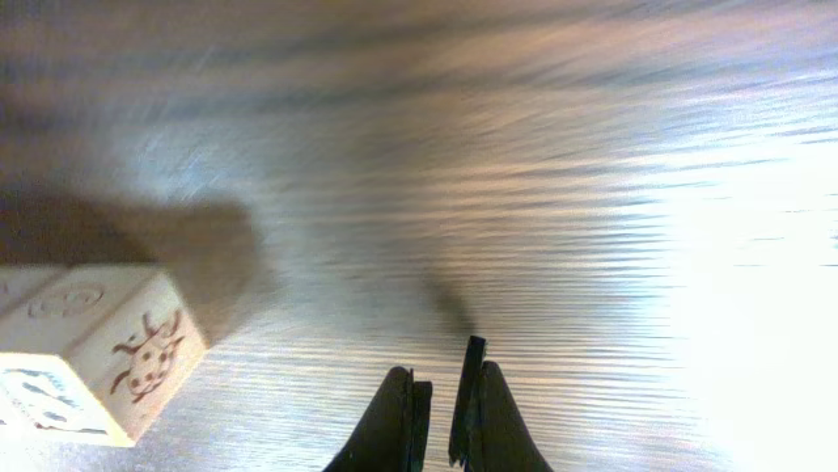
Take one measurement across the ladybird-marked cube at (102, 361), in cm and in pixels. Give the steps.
Actual span ≈ 4.3 cm
Edge pixels: (102, 265), (102, 443)
Span in the image = 443 - 265 = 178 px
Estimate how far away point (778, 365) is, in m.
0.09
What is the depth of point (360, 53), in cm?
7.2
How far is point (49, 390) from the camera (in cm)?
9.1
